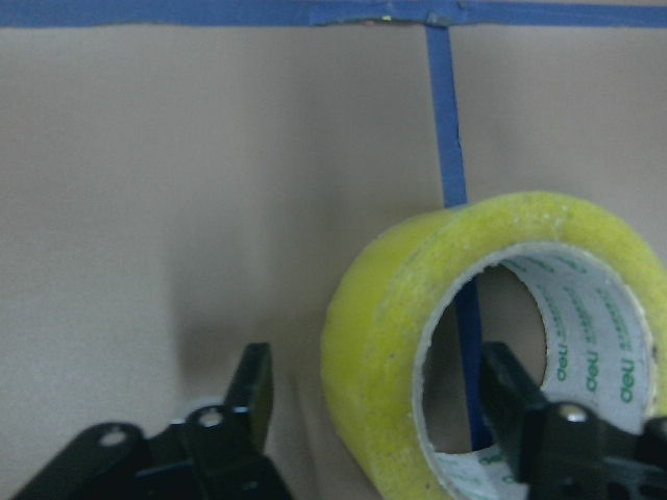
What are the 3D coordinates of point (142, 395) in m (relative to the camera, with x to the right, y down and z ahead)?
(-0.066, 0.048, 0.160)

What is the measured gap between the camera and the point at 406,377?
0.424ft

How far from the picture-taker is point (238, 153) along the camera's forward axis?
0.169 metres

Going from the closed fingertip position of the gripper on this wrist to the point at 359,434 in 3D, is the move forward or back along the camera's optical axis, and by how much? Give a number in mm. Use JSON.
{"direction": "back", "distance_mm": 26}

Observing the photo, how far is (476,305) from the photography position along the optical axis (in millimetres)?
191

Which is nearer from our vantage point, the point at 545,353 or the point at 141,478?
the point at 141,478

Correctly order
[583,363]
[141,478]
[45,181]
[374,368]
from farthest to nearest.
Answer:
[583,363] > [45,181] > [374,368] > [141,478]

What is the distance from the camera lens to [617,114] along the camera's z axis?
0.690ft

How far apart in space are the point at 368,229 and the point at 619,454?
0.105 m

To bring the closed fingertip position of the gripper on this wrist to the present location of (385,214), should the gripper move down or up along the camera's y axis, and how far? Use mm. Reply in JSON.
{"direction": "up", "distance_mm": 51}

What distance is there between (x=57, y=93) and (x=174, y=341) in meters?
0.088

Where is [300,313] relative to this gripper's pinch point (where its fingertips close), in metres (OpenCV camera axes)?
(-0.026, -0.016, 0.014)

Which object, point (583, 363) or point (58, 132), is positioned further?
point (583, 363)

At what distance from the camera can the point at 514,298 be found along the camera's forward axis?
196 mm

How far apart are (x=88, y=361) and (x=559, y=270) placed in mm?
156

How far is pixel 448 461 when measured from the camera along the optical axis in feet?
0.589

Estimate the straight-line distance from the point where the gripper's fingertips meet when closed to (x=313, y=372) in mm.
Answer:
27

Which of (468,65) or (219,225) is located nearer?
(219,225)

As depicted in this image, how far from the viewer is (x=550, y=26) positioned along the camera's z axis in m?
0.202

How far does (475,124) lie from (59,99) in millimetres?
148

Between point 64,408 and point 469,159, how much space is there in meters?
0.167

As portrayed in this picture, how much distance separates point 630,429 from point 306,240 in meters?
0.126

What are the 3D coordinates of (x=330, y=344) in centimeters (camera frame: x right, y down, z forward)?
(-0.4, 3.1, 16.0)

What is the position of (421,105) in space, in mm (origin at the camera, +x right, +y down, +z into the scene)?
(30, -55, 187)

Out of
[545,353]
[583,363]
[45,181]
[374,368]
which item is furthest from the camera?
[545,353]

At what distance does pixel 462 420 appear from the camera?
18.9 centimetres

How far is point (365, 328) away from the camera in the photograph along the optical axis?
13.5cm
